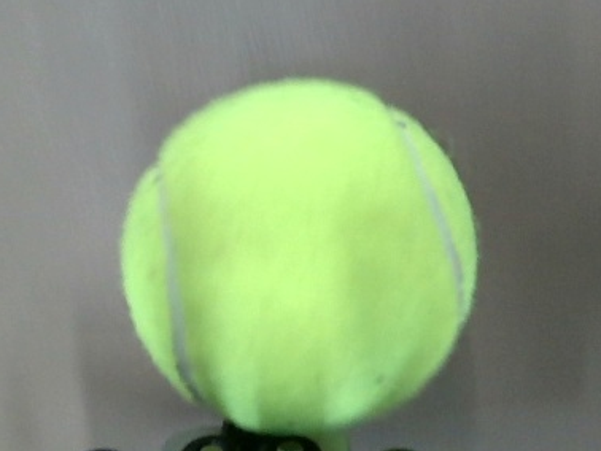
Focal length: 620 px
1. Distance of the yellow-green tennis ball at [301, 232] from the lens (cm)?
13.1
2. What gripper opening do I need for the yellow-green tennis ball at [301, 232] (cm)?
8.0
